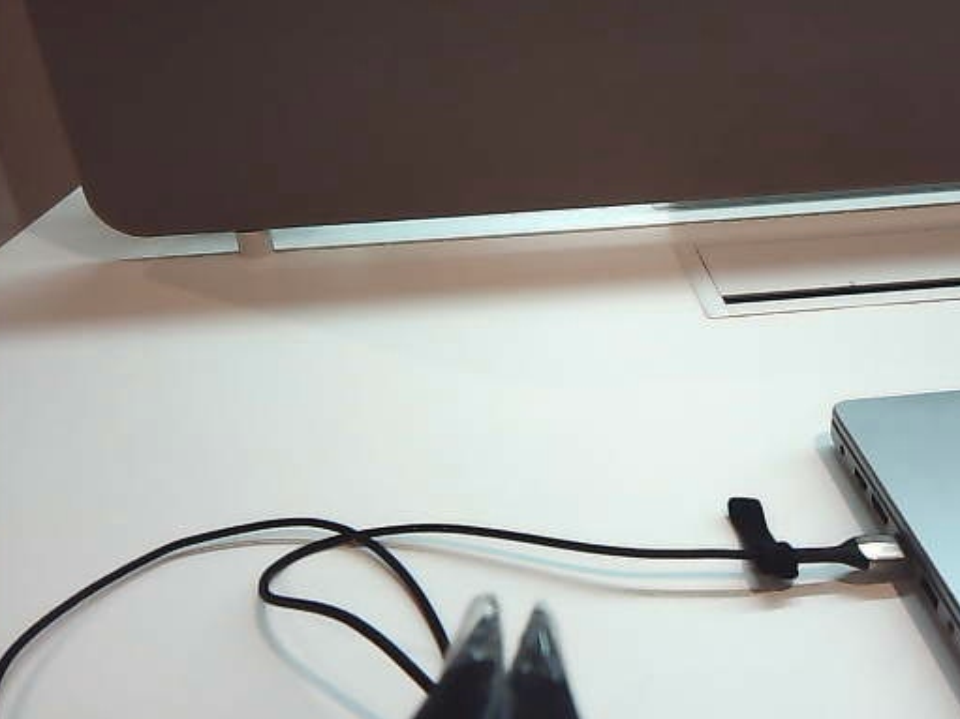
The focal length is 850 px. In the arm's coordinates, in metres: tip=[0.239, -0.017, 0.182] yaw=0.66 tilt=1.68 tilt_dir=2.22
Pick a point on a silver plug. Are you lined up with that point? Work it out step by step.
Silver plug: pixel (880, 554)
Spot straight below the gripper: below the picture
Gap right in the picture ≈ 0.104 m
Gap up in the picture ≈ 0.180 m
Picture right, in the arm's axes = (cos(yaw), sin(yaw)) = (cos(0.66), sin(0.66)) = (0.790, 0.613)
Picture up, in the arm's axes = (-sin(yaw), cos(yaw)) = (-0.613, 0.790)
Move = gap right * picture right + gap up * picture up = 0.104 * (0.790, 0.613) + 0.180 * (-0.613, 0.790) = (-0.028, 0.206) m
Target = tip + move = (0.239, -0.017) + (-0.028, 0.206) = (0.211, 0.189) m
Distance to move = sqrt((-0.028)^2 + 0.206^2) = 0.208 m
Lined up (within 0.02 m)? 0.208 >= 0.02, so no
